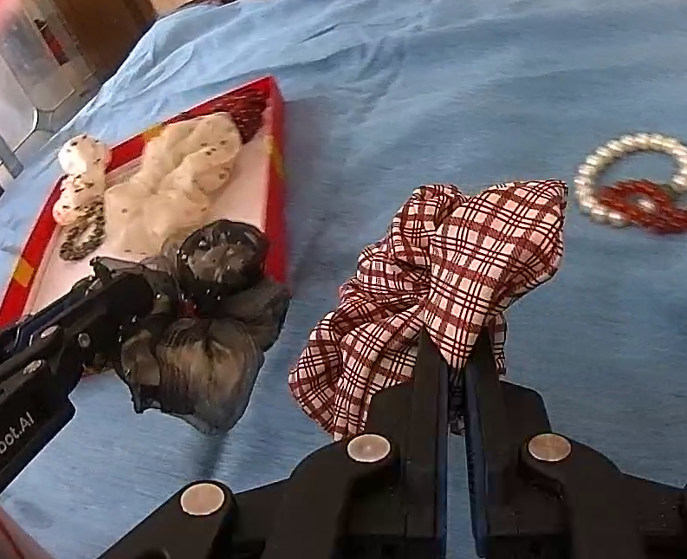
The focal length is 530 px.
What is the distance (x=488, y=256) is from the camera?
112 millimetres

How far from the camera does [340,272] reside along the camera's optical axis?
302mm

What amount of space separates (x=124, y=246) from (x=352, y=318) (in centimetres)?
27.3

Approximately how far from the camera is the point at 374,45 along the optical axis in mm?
455

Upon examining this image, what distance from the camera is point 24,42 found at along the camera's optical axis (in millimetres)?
953

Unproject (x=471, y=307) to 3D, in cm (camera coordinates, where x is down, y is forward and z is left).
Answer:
(0.6, 10.9, -2.7)

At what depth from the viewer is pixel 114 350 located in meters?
0.19

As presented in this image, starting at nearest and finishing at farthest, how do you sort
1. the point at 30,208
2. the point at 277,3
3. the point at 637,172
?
the point at 637,172 → the point at 30,208 → the point at 277,3

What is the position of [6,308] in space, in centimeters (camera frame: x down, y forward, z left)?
(3.5, 39.0, 29.1)

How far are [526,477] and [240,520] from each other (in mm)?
44

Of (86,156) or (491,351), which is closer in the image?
(491,351)

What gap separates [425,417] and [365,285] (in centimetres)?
6.2

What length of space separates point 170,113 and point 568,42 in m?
0.45

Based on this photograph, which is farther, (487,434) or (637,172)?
(637,172)

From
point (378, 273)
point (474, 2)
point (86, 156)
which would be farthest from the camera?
point (474, 2)

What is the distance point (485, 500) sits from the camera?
7.4cm

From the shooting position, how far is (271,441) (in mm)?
244

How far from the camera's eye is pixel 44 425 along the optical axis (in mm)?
128

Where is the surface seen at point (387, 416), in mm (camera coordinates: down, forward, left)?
(24, 92, -7)

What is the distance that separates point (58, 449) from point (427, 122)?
1.097ft

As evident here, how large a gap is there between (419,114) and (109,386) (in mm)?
282

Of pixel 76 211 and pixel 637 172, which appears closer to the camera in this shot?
pixel 637 172

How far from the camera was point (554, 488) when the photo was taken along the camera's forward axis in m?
0.07
